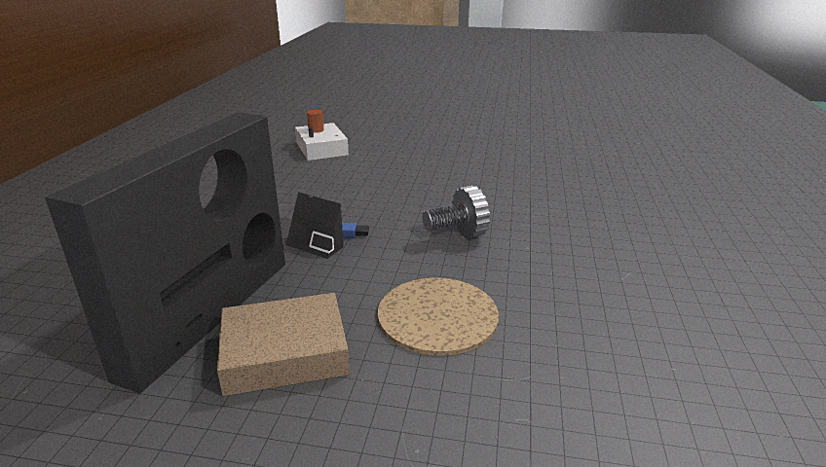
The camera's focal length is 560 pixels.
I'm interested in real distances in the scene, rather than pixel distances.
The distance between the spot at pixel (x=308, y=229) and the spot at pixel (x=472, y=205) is 5.9 inches.
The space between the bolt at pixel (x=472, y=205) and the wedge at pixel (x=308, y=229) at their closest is 2.9 inches.
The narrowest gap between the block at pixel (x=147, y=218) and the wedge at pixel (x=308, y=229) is 1.0 inches.
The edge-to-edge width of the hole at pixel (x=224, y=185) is 2.0 inches.
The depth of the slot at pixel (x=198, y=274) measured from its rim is 0.4 inches.
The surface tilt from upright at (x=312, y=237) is 28 degrees.
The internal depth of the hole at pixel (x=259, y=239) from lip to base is 1.0 inches.
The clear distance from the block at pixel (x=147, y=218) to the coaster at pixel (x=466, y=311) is 4.0 inches.
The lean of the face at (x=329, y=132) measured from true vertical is 89 degrees.
